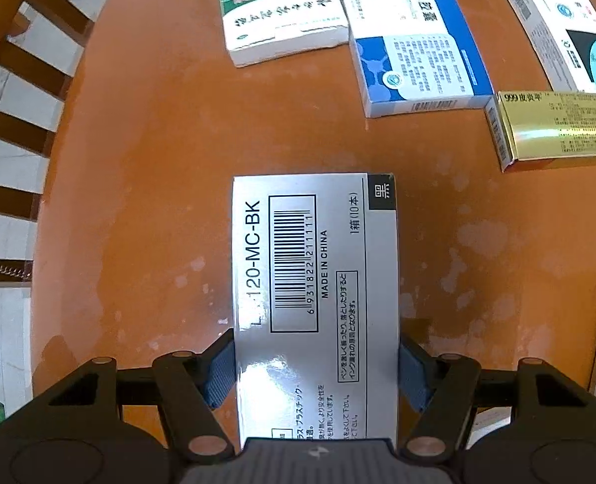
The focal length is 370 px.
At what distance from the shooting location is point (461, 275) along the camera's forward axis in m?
0.181

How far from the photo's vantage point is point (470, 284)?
0.180 metres

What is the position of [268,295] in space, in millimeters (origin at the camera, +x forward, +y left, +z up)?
(119, 10, -17)

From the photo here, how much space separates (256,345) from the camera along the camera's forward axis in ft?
0.385

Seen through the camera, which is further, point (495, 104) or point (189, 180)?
point (189, 180)

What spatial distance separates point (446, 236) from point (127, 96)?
222 mm

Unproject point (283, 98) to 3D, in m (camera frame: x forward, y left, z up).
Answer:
(0.205, 0.009, 0.084)

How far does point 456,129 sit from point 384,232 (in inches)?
4.45

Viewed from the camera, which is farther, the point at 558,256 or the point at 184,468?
the point at 558,256

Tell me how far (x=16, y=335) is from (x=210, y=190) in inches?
53.87

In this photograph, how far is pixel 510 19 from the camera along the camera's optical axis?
0.195m

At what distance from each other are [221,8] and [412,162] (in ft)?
0.507

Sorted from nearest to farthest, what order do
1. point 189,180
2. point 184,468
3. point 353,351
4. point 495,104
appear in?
point 184,468 < point 353,351 < point 495,104 < point 189,180

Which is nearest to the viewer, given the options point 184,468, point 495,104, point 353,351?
point 184,468

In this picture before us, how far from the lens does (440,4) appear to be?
0.596 ft

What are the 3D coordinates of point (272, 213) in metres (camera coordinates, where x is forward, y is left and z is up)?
(0.121, 0.008, 0.009)

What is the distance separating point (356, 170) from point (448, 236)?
0.060 m

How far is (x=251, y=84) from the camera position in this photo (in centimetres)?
20.9

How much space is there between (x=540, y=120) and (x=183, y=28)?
0.238 metres

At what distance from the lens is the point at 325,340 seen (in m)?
0.116

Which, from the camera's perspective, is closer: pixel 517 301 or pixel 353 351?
pixel 353 351

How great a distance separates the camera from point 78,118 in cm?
22.5

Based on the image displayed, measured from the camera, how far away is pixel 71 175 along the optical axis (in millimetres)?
220
